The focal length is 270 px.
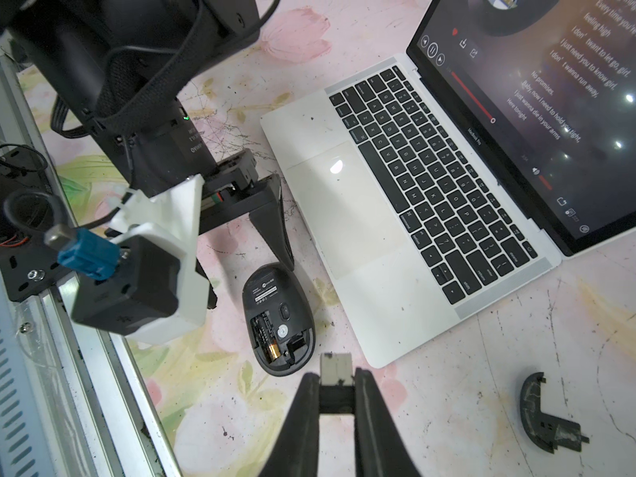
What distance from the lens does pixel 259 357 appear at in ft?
0.793

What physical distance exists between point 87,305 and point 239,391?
17.9 centimetres

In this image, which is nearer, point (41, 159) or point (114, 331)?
point (114, 331)

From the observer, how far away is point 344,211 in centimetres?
29.1

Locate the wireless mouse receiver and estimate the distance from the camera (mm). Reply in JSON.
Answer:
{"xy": [335, 367], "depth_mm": 99}

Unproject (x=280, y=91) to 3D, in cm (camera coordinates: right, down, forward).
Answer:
(-5.0, -18.7, 36.5)

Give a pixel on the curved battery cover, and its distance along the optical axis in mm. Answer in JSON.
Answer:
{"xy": [543, 429], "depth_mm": 214}

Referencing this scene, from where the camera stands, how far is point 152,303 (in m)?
0.118

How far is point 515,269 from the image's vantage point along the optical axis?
0.248 metres

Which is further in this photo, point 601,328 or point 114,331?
point 601,328

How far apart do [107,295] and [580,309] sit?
358 mm

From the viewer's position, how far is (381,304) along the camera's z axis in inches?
10.04

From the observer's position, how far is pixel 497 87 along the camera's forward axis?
0.262 meters

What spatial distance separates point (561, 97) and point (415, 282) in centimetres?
20.1

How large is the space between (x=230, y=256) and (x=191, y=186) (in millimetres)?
137

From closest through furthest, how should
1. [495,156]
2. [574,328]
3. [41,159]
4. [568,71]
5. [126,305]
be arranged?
1. [126,305]
2. [568,71]
3. [574,328]
4. [495,156]
5. [41,159]

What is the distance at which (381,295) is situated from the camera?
0.845ft

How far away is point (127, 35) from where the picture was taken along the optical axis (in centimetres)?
14.0

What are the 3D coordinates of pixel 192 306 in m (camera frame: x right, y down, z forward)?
(-0.061, 0.031, 0.136)
